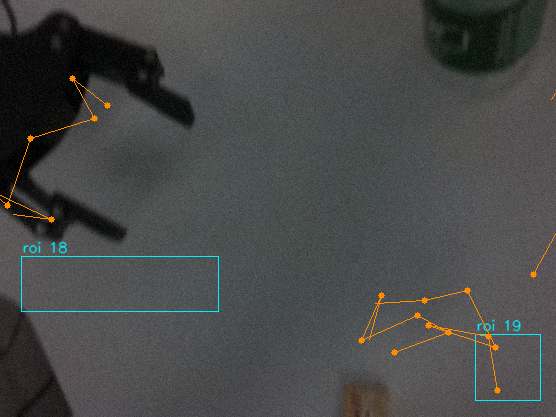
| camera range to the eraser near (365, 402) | 0.273 metres. |
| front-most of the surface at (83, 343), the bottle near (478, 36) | The bottle near (478, 36). |
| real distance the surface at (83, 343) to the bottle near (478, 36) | 0.284 metres. |
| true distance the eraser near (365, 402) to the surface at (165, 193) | 0.180 metres. |
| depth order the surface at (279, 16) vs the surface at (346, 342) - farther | The surface at (279, 16). |
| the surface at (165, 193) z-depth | 0.348 metres. |
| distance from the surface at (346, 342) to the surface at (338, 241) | 0.056 metres. |
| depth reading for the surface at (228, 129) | 0.348 metres. |
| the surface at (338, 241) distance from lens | 0.304 metres. |
